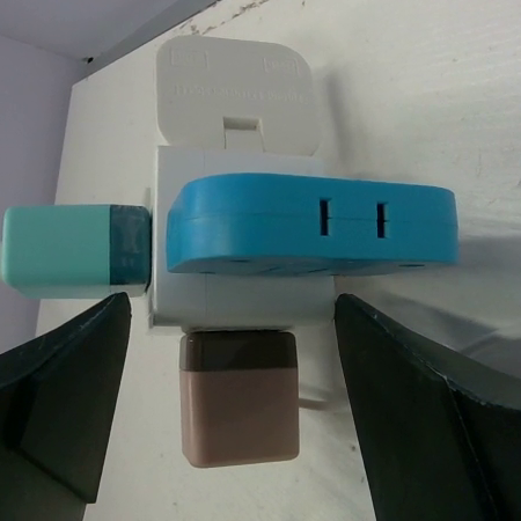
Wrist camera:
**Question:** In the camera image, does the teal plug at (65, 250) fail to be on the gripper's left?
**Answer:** No.

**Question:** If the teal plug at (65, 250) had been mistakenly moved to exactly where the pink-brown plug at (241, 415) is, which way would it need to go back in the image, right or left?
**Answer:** Left.

